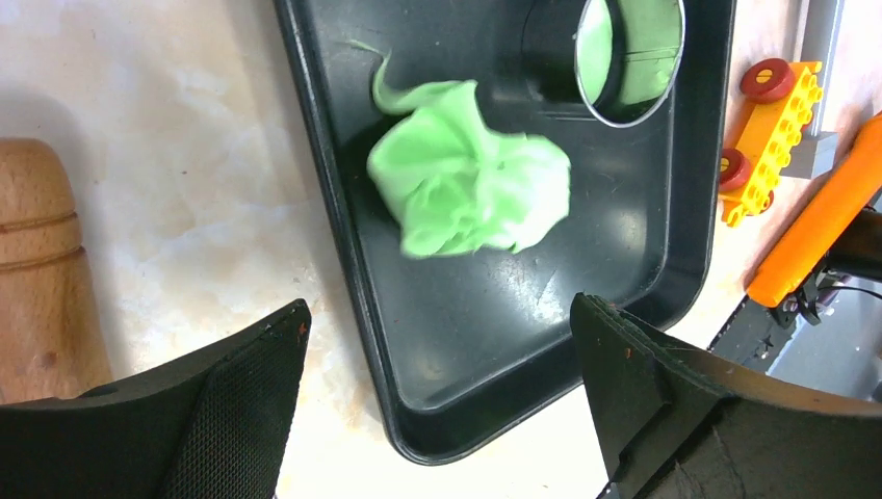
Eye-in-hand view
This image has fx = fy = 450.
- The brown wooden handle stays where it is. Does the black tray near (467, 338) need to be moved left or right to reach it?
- left
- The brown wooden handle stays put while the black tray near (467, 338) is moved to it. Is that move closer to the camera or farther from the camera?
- closer
